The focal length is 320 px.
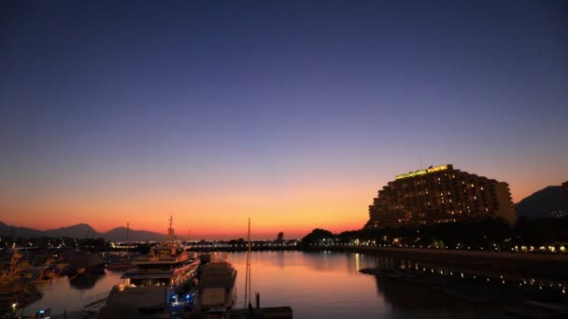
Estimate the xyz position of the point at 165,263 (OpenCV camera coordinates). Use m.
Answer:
(-16.92, 14.91, 46.44)

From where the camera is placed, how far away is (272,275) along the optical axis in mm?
78750

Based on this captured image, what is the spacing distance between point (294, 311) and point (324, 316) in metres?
4.61

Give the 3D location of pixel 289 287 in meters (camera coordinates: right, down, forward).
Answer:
(0.94, 23.56, 59.50)

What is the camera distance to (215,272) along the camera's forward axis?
46.4 m

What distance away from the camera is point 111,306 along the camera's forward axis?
24953 millimetres

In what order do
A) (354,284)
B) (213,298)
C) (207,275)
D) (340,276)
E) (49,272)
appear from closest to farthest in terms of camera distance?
1. (49,272)
2. (213,298)
3. (207,275)
4. (354,284)
5. (340,276)

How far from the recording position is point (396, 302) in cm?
4284

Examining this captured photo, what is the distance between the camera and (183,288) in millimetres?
50250

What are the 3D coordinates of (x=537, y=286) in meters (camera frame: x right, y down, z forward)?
(36.16, 18.18, 46.25)

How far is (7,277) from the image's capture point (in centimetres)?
985

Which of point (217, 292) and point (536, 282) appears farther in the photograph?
point (536, 282)

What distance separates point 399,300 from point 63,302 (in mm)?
48502

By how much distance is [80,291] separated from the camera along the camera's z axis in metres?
58.7

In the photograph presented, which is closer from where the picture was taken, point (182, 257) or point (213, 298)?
point (213, 298)

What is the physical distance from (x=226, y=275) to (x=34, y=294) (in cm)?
3129

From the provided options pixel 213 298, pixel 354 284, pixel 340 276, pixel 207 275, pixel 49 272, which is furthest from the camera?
pixel 340 276

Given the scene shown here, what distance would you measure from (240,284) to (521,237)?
63.0 m

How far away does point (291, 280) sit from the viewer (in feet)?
228

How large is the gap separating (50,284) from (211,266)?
3773cm

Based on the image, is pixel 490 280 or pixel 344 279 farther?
pixel 344 279

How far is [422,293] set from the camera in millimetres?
47438

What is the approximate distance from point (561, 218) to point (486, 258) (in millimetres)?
19242
